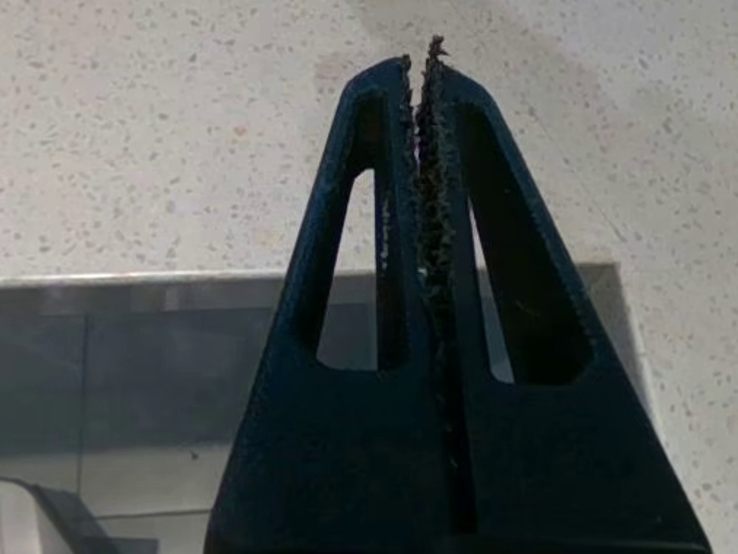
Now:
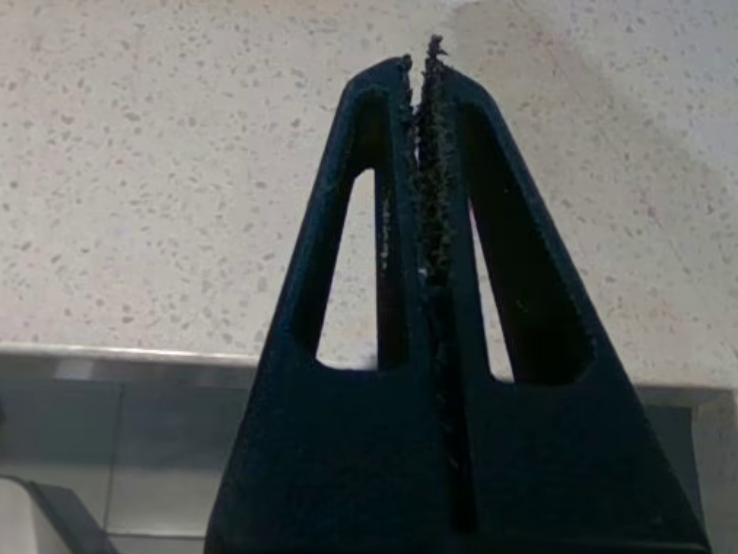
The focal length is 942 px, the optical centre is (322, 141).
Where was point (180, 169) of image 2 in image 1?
[85, 109]
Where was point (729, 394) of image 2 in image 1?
[613, 268]
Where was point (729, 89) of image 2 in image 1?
out of view
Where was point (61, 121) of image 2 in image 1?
out of view
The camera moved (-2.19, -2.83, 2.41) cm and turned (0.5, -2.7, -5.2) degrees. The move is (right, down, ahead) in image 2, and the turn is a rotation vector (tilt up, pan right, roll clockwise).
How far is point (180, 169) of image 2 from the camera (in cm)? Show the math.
Match in image 1: (85, 109)
Lens distortion: small
With the camera's turn undone = (85, 109) rotated by (-0.5, 2.7, 5.2) degrees = (135, 98)
Parallax in y = 98 - 169 = -71 px
Pixels from centre = 98 - 141 = -43 px
Depth = (focal length * move down - pixels from centre * move ahead) / parallax = (942 * (-2.83) - (-43) * 2.41) / (-71) = (-2665.86 - (-103.63)) / (-71) = -2562.23 / (-71) = 36.1 cm
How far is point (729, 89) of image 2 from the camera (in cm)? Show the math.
Match in image 1: out of view, so can't triangulate
Depth by eye ~ 40.0 cm
